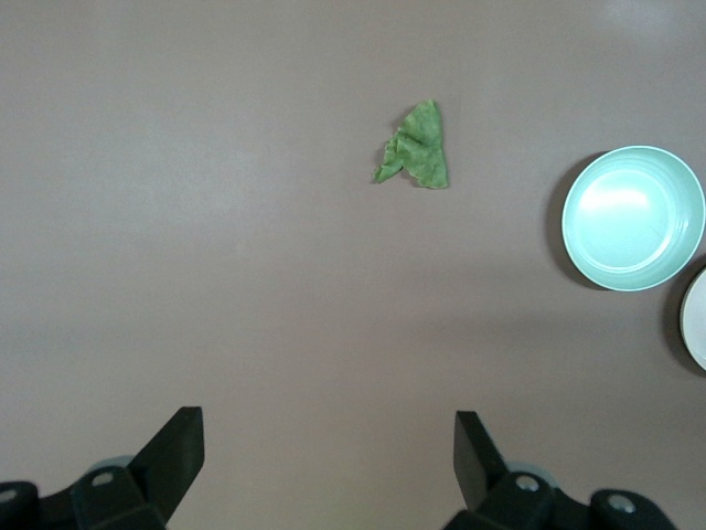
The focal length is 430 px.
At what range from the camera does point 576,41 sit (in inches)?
22.73

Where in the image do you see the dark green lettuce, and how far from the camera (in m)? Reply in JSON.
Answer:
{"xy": [415, 150], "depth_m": 0.572}

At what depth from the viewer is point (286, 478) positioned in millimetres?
647

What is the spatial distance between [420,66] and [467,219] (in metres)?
0.22

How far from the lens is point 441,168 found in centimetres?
57.6

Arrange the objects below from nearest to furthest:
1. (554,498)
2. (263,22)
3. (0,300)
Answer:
(554,498) → (263,22) → (0,300)

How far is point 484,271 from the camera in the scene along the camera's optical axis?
61.3 cm

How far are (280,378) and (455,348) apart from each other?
259 millimetres

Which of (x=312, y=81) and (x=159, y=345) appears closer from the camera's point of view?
(x=312, y=81)

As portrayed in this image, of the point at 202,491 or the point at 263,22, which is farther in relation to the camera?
the point at 202,491

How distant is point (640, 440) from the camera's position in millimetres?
647

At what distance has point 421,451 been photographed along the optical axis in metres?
0.64

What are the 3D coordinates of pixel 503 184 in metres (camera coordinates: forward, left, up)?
(0.599, -0.206, 0.119)

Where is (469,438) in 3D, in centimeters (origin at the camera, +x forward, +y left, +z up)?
(12.8, -3.4, -5.1)

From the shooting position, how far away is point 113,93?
0.58 m

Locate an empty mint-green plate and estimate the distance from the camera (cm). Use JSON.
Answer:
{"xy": [633, 216], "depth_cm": 60.0}

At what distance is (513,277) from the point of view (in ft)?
2.02

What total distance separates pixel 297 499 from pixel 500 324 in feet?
1.33

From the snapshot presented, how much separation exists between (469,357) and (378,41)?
1.511 ft
